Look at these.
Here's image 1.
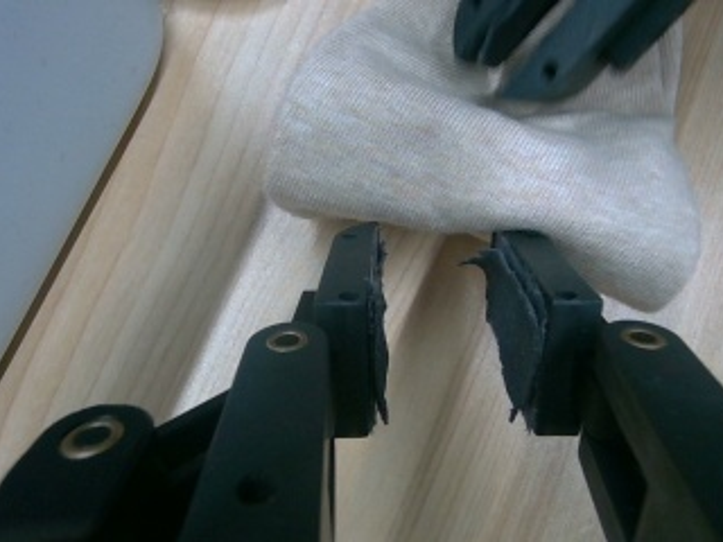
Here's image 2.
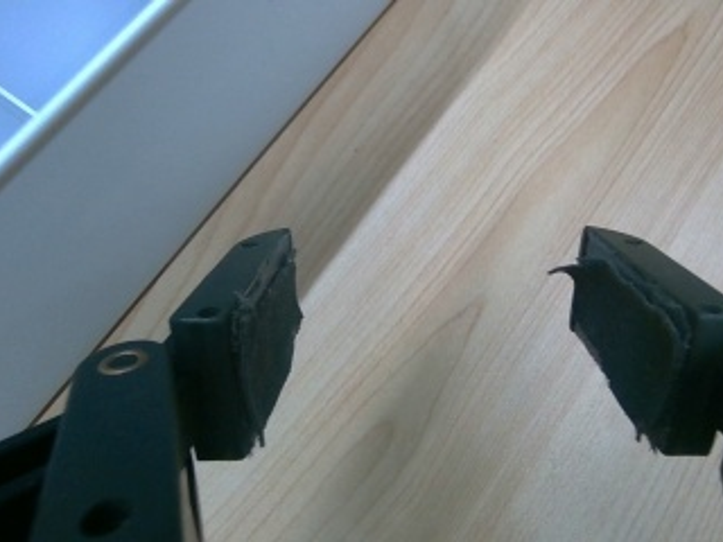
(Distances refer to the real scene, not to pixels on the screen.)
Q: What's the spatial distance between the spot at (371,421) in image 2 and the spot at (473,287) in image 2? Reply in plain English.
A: The distance separating the spot at (371,421) in image 2 and the spot at (473,287) in image 2 is roughly 2.1 inches.
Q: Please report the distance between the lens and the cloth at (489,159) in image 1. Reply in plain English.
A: From the look of it, the cloth at (489,159) in image 1 is 3.5 inches from the camera.
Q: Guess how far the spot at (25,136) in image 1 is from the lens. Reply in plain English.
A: Relative to the camera, the spot at (25,136) in image 1 sits at a depth of 4.2 inches.
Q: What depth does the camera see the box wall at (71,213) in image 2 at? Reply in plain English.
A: The box wall at (71,213) in image 2 is at a depth of 4.7 inches.
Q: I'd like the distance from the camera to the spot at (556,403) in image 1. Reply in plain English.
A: The z-distance from the camera to the spot at (556,403) in image 1 is 3.0 inches.
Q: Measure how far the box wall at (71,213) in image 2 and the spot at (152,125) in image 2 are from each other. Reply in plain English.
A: The spot at (152,125) in image 2 lies at a distance from the box wall at (71,213) in image 2 of about 1.1 inches.
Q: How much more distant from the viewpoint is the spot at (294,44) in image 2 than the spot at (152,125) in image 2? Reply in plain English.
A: The extra depth of the spot at (294,44) in image 2 over the spot at (152,125) in image 2 is 1.2 inches.
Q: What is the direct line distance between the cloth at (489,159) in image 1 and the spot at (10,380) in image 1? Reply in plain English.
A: The vector from the cloth at (489,159) in image 1 to the spot at (10,380) in image 1 has a length of 5.1 inches.
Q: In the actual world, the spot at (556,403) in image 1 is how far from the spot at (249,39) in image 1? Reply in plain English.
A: The spot at (249,39) in image 1 lies at a distance from the spot at (556,403) in image 1 of about 5.1 inches.
